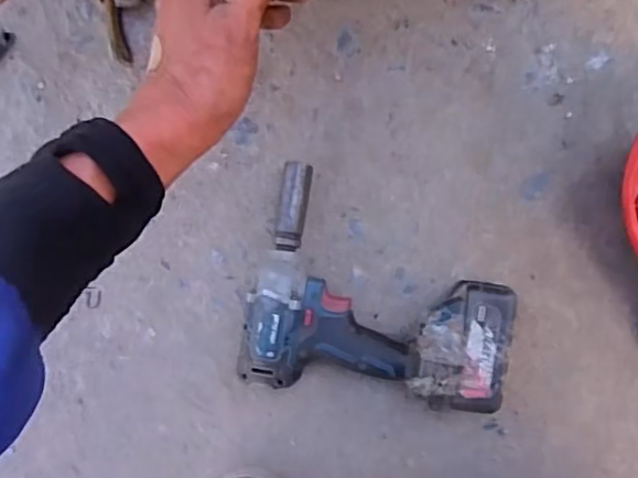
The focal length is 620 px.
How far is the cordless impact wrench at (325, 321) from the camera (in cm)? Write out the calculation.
Edge pixels: (247, 293), (512, 337)
Physical size across the line of sight ≈ 24.9 cm
Size in the image = √((512 - 247)² + (337 - 293)²) = 269 px
Depth = focal length × physical size / size in the image = 620 × 24.9 / 269 = 57.4 cm
